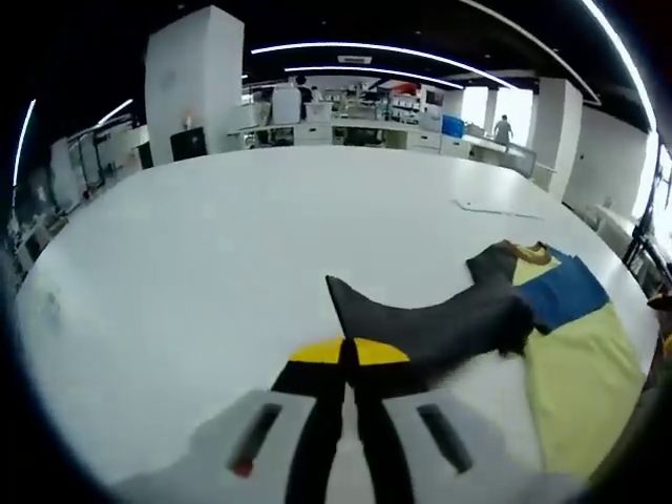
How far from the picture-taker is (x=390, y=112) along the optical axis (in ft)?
15.878

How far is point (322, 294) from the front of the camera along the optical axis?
0.244m

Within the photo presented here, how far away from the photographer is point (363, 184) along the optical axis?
0.529 metres

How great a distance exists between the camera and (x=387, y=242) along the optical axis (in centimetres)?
33.0

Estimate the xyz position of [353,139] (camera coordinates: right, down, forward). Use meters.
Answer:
(0.115, -1.662, 3.092)

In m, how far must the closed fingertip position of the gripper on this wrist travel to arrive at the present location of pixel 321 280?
0.140

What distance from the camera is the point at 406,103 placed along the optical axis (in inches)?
193.16

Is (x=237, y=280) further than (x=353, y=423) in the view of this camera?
Yes

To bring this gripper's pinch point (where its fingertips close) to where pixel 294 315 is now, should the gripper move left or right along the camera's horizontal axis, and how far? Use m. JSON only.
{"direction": "left", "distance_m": 0.051}

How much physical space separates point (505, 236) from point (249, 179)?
65.4 cm

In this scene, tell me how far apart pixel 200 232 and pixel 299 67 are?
6.604 metres

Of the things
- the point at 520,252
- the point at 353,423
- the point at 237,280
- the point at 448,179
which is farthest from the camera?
the point at 448,179

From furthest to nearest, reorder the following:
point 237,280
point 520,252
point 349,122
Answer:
point 349,122 → point 520,252 → point 237,280

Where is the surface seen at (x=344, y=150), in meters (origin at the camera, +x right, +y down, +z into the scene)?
(-0.004, -0.403, 0.854)

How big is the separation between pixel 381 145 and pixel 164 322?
3314 millimetres

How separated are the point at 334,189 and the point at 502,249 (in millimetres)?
371

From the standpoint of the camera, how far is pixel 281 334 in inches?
7.94

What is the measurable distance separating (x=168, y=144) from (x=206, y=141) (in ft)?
1.759

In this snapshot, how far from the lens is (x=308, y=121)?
202.5 cm

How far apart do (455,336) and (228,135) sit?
108.98 inches

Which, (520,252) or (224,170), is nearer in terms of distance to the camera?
(520,252)

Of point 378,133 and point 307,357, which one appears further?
point 378,133

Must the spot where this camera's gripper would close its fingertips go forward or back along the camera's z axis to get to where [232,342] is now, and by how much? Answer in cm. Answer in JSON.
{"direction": "forward", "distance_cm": 6.2}

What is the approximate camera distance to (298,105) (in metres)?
1.867

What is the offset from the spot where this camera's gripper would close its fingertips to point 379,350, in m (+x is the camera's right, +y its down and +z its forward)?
(0.019, -0.001, -0.026)

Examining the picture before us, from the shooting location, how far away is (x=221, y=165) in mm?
727

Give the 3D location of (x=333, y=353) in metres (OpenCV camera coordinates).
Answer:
(-0.006, 0.050, 0.097)
